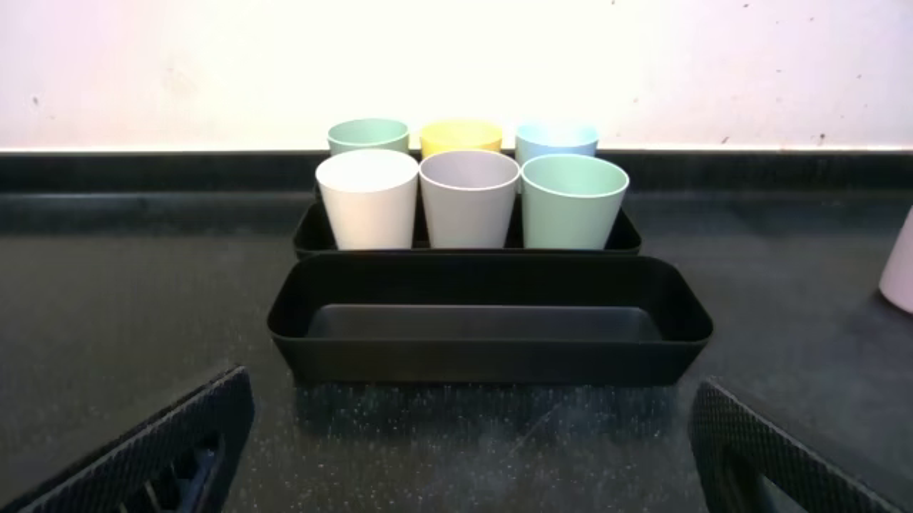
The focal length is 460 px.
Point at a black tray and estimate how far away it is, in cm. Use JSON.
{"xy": [422, 318], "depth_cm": 34.1}
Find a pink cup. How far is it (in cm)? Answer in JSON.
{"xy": [895, 285], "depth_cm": 35.7}
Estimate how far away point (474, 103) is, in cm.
49.7
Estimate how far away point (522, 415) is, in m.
0.271
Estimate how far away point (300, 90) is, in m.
0.490
